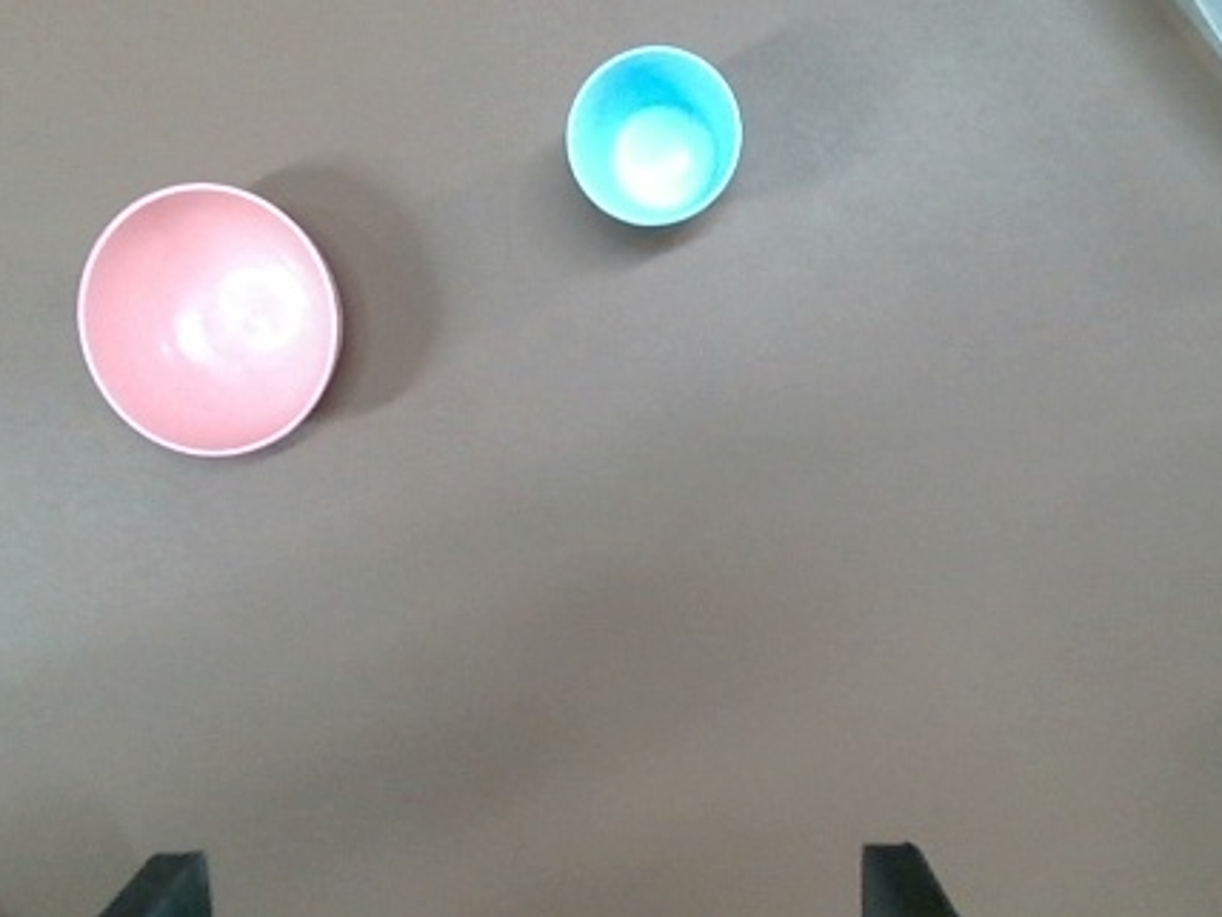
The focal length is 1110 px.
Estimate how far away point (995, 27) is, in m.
0.532
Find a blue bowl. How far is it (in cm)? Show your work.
Location: (655, 118)
Edge pixels: (653, 47), (653, 224)
Size in pixels = 224 − 47 = 177 px
Actual size ≈ 8.4 cm
Distance = focal length × actual size ÷ size in pixels = 1110 × 8.4 ÷ 177 = 52.7 cm
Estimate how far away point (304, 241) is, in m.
0.544
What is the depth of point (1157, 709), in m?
0.573
